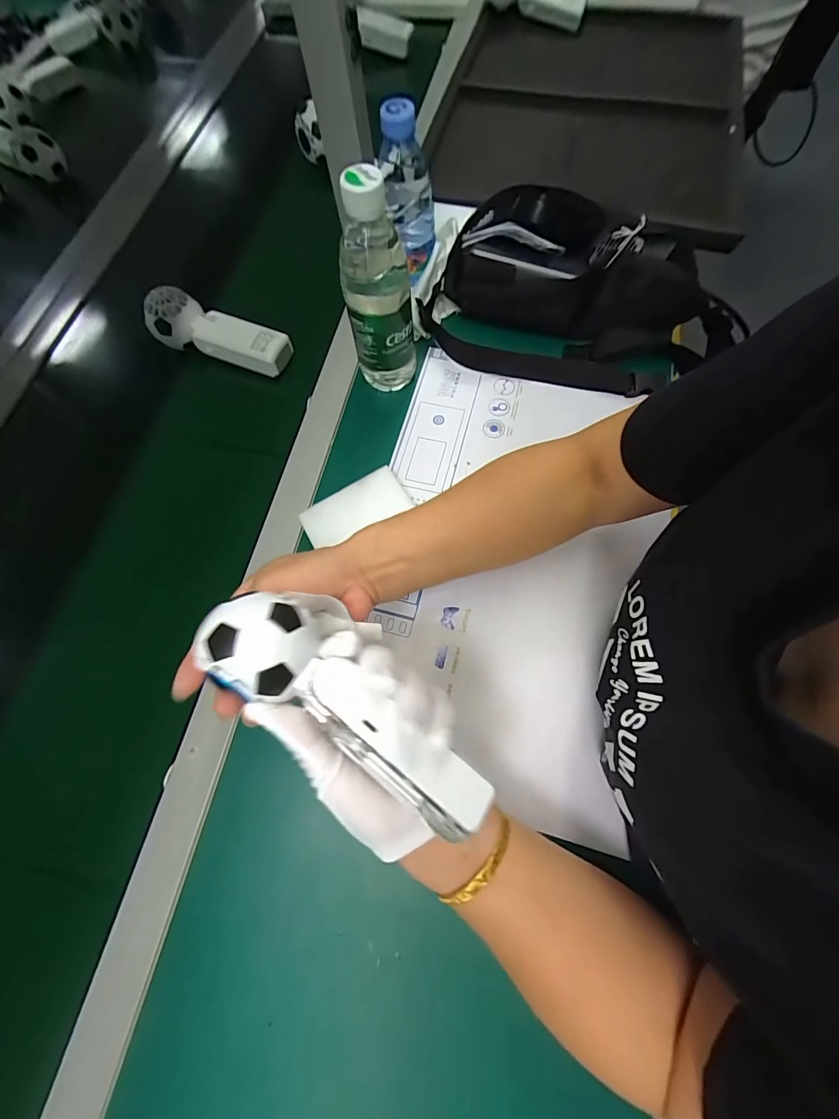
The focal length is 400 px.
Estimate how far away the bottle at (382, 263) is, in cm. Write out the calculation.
Opposite edges: (360, 162), (388, 391)
True size: about 21.3 cm
Apparent size = sqrt((388 - 360)^2 + (391 - 162)^2) = 231 px
Distance from the camera = focal length * true size / apparent size = 400 * 21.3 / 231 = 36.9 cm
